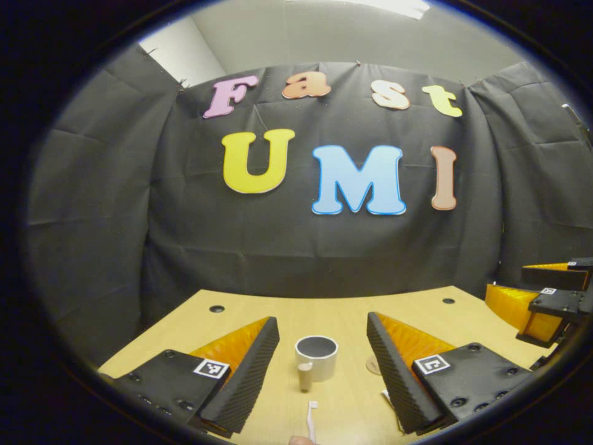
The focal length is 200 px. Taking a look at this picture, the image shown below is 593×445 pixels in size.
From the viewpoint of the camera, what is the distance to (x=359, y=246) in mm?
679

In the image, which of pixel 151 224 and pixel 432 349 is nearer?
pixel 432 349

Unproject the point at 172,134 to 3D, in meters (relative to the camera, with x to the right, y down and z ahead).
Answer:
(-0.632, -0.497, 0.755)

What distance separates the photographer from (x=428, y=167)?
0.628m

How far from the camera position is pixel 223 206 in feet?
2.412

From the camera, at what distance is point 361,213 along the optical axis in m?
0.678

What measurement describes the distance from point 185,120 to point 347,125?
0.771m

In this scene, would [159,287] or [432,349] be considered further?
[159,287]

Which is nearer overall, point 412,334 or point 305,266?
point 412,334

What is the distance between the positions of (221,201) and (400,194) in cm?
68.2

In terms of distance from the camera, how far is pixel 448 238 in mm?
625

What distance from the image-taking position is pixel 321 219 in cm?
69.4

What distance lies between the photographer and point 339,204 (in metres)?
0.677

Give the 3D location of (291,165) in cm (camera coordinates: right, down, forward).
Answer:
(-2.2, -23.7, 70.3)

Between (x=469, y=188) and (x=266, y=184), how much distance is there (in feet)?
2.713

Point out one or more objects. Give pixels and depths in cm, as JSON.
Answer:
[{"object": "desk", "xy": [345, 315], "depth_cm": 51.3}]

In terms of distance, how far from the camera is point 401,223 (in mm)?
660

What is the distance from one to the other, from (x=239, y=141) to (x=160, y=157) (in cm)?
45.5
